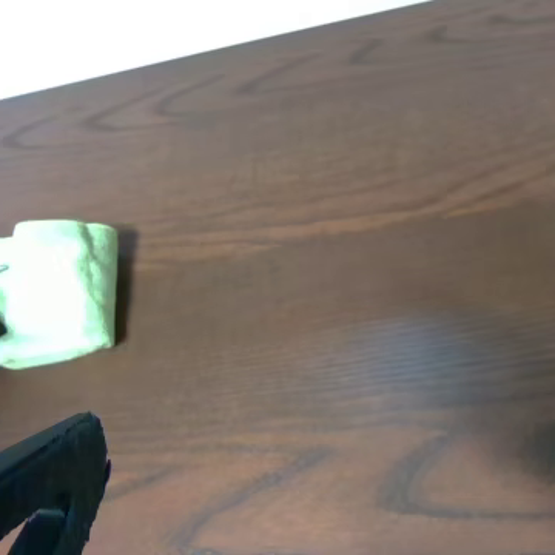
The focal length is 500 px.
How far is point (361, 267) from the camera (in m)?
0.41
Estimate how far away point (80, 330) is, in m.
0.39
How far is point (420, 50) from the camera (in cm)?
56.2
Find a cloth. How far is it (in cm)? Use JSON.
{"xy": [34, 284], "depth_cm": 40.5}
